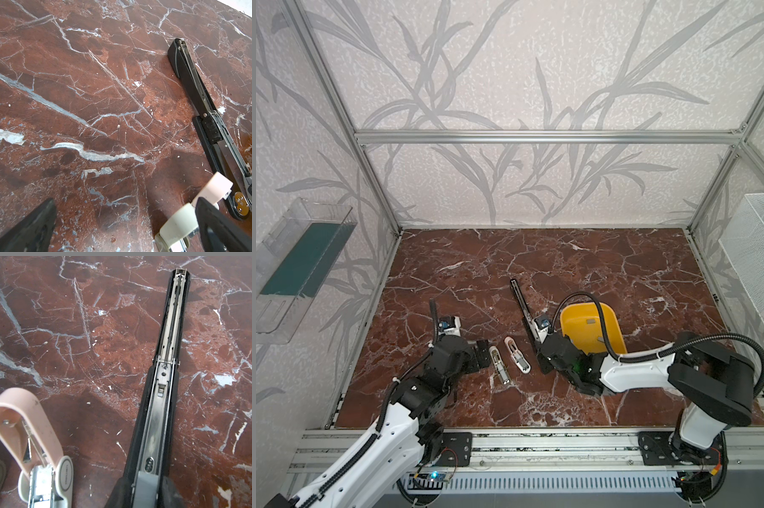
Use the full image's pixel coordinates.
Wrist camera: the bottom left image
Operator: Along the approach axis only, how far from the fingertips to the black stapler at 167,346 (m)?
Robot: approx. 0.099 metres
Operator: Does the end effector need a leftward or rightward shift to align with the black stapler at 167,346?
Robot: right
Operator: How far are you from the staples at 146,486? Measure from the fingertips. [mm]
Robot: approx. 8 millimetres
